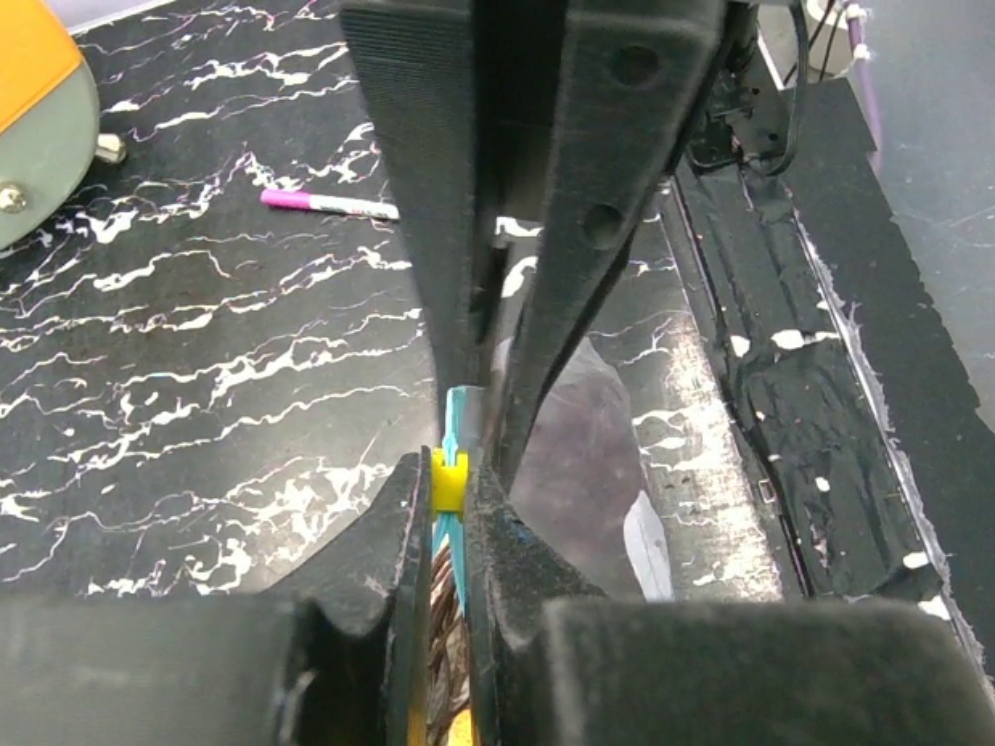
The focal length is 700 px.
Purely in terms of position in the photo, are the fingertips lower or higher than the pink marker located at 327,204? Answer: Lower
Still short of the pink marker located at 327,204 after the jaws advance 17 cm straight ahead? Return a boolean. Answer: True
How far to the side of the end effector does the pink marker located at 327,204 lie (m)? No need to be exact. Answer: Left by 0.10 m
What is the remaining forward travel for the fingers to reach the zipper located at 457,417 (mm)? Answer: ~15 mm
